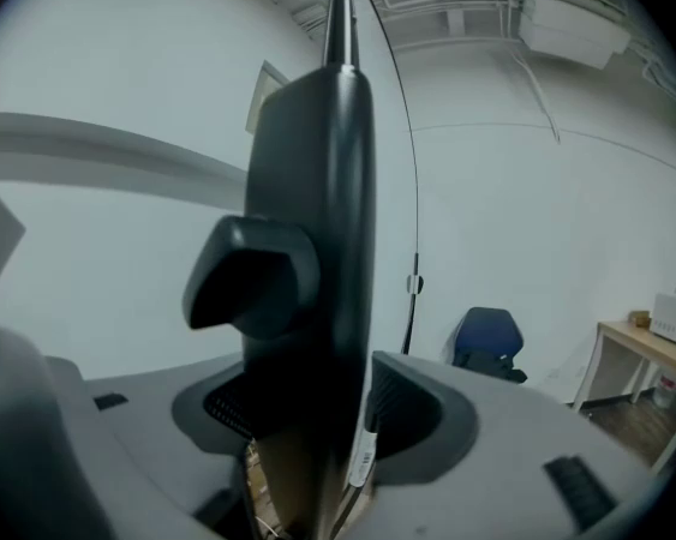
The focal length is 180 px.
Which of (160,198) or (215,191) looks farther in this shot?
(215,191)

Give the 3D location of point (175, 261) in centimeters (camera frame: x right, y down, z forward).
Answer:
(-67.5, -3.0, 59.1)

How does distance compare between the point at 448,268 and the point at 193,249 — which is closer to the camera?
the point at 193,249

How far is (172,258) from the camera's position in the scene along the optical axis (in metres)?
0.576

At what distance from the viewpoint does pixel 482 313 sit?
101.7 cm

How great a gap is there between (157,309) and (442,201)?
5.562 feet

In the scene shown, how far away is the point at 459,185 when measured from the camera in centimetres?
106.7

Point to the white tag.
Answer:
(359, 456)

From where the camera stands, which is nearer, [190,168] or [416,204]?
[190,168]

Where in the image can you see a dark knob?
(252,281)

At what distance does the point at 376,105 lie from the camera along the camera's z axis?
4.067ft

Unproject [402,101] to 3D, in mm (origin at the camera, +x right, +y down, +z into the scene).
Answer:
(582, -1410, 1145)

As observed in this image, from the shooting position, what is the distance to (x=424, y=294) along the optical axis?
122.0cm

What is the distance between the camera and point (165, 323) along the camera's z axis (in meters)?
0.553

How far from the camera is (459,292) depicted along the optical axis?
112.0cm

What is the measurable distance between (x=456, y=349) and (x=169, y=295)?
155.3 cm

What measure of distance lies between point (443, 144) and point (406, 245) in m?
0.818

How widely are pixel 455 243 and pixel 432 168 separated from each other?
0.555m

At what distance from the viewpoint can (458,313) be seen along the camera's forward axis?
1128 millimetres
